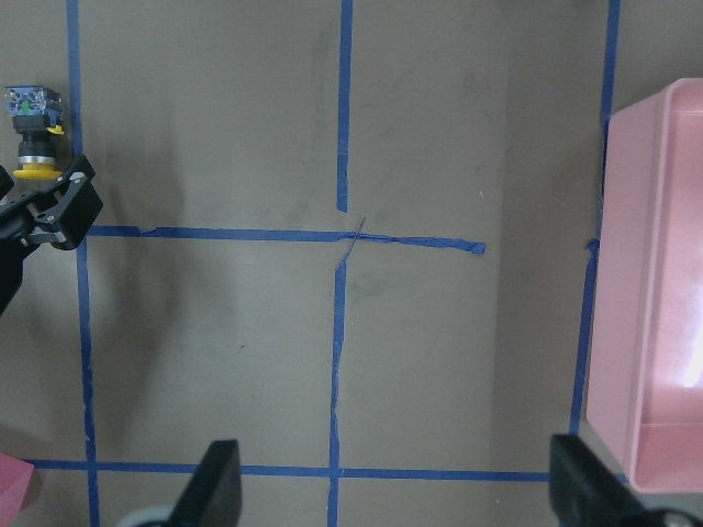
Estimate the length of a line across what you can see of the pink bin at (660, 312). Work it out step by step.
Physical span ≈ 30.8 cm
Edge pixels: (644, 100), (644, 491)
Apparent span = 491 − 100 = 391 px
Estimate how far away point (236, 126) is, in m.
0.459
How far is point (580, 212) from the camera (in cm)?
47.1
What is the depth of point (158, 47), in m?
0.449
